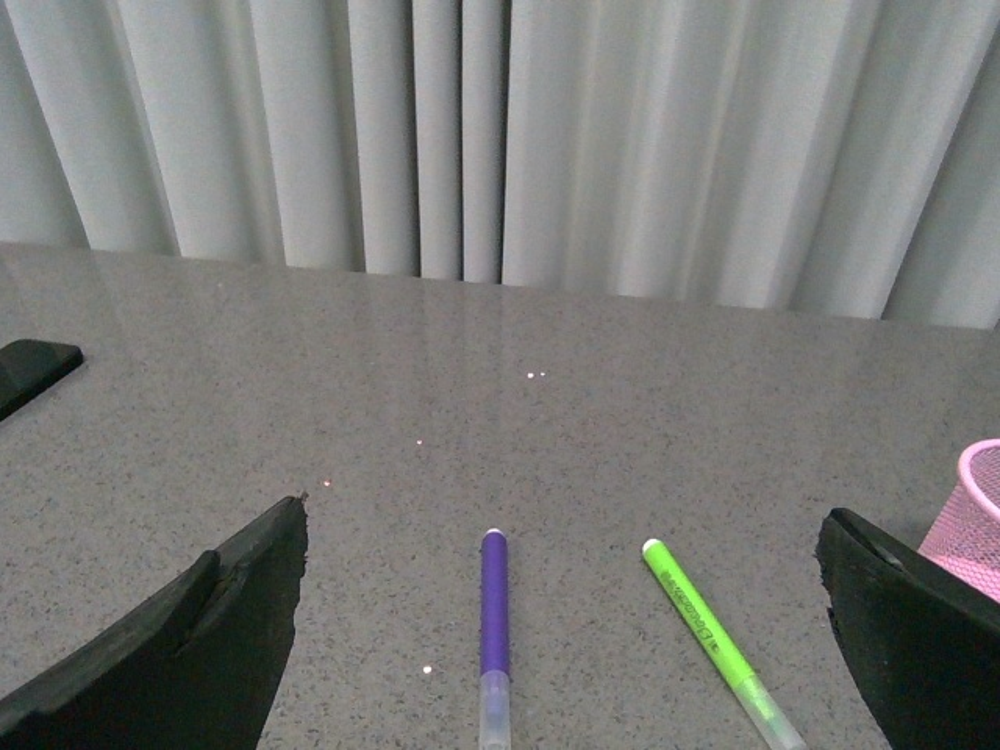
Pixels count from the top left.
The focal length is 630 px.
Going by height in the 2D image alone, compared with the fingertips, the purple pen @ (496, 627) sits lower.
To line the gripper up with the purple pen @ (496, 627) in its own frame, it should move 0.010 meters left and 0.208 meters down.
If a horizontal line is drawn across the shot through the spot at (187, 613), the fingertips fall above it.
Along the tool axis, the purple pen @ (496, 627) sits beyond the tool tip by 0.144 meters.
